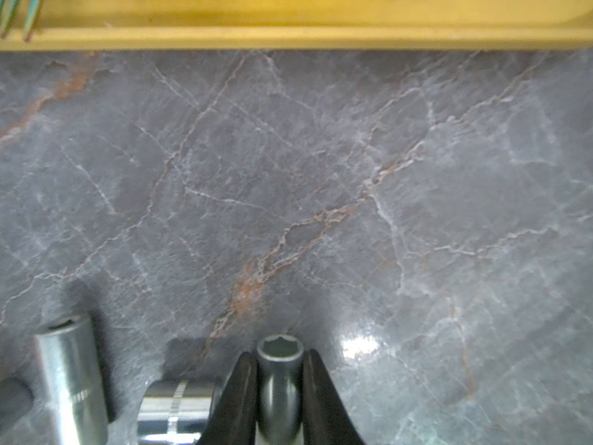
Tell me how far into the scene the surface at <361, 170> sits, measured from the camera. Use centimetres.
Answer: Estimated at 9.9 centimetres.
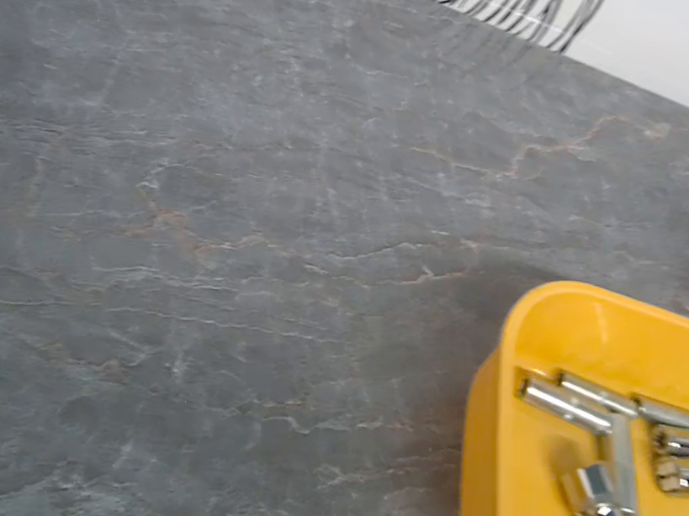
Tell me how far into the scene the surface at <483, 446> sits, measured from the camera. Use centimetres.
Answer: Estimated at 23.9 centimetres.
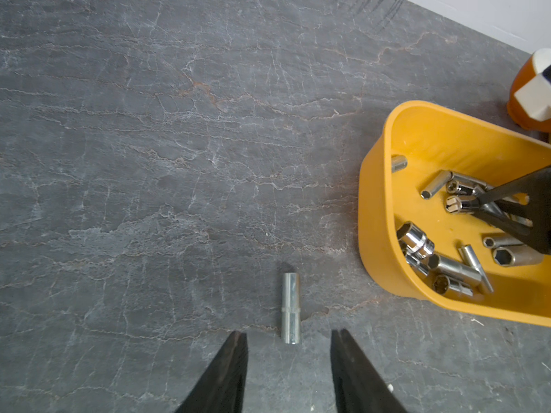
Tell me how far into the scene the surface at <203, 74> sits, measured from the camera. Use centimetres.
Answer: Estimated at 24.6 centimetres.
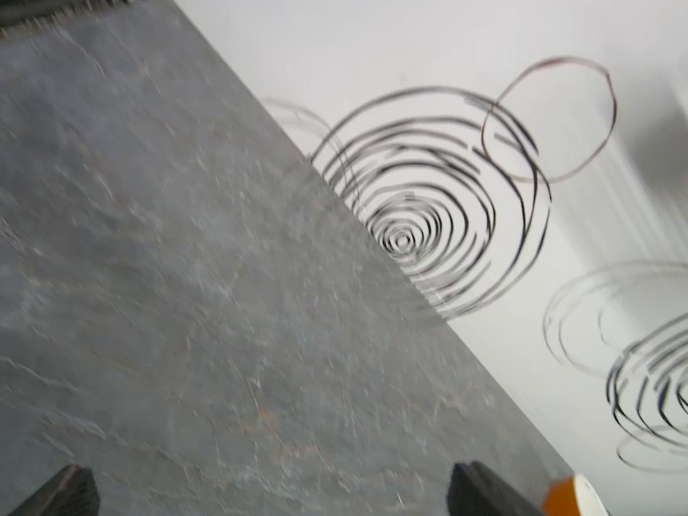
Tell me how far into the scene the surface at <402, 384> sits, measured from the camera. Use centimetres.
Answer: Estimated at 40.3 centimetres.
